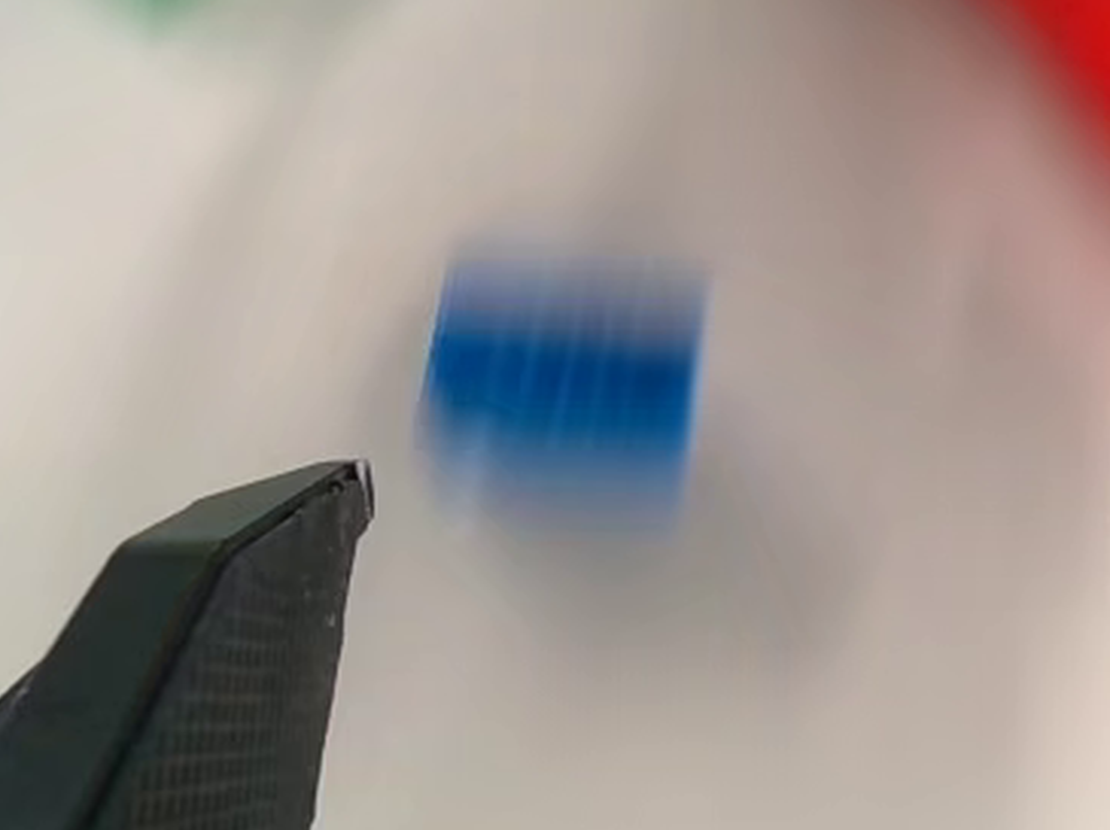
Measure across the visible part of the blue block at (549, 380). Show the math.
Physical size ≈ 3.4 cm
Edge pixels: (427, 366), (696, 398)
Size in pixels = sqrt((696 - 427)^2 + (398 - 366)^2) = 271 px
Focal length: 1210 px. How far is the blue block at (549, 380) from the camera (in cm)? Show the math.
Depth = focal length * physical size / size in pixels = 1210 * 3.4 / 271 = 15.2 cm
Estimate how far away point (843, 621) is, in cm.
15.0
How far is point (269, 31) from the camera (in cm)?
20.1
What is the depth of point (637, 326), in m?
0.156
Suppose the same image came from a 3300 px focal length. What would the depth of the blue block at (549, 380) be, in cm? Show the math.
Depth = focal length * physical size / size in pixels = 3300 * 3.4 / 271 = 41.4 cm
